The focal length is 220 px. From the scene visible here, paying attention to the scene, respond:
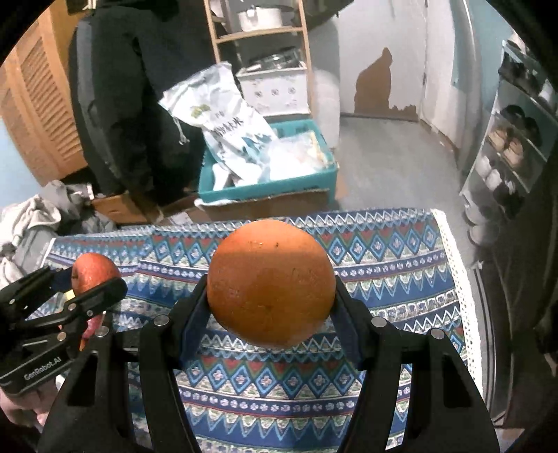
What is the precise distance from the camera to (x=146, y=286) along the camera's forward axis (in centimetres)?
33.6

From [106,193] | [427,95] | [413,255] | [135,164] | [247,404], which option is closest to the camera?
[247,404]

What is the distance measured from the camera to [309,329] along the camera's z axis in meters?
0.08

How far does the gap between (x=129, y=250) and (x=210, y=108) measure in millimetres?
408

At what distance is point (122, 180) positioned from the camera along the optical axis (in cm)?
56.5

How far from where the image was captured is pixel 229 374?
10.00 inches

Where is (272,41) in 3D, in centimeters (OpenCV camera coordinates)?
(1.2, -78.5, 67.1)

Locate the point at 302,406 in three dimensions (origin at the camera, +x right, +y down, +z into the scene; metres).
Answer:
(0.043, 0.240, 0.208)

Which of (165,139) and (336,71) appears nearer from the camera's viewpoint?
(165,139)

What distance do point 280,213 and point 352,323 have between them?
0.51 m

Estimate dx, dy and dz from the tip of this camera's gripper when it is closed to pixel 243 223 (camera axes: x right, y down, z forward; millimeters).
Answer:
(-48, -41, 262)

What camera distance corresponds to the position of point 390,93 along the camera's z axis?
1.19 meters

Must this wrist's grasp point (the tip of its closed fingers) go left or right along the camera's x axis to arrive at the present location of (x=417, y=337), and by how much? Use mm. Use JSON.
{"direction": "right", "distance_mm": 58}

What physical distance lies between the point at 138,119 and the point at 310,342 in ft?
2.17

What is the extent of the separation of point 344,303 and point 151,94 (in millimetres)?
658

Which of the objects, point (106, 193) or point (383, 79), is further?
point (383, 79)

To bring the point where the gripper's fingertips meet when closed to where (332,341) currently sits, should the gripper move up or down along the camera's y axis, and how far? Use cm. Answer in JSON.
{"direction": "down", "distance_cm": 13.0}

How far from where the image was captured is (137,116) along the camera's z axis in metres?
0.46

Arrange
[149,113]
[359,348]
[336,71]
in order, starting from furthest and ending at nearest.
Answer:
[336,71]
[149,113]
[359,348]

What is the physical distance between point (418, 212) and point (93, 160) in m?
0.95

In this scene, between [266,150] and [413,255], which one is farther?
[266,150]

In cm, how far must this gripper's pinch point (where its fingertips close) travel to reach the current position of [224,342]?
22.3

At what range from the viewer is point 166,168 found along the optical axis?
2.167ft

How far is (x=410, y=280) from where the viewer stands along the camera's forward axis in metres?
0.29

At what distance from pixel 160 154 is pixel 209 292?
0.68 meters

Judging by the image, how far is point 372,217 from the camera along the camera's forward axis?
1.165 feet

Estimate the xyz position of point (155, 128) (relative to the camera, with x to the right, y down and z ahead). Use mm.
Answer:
(-351, -299, 547)
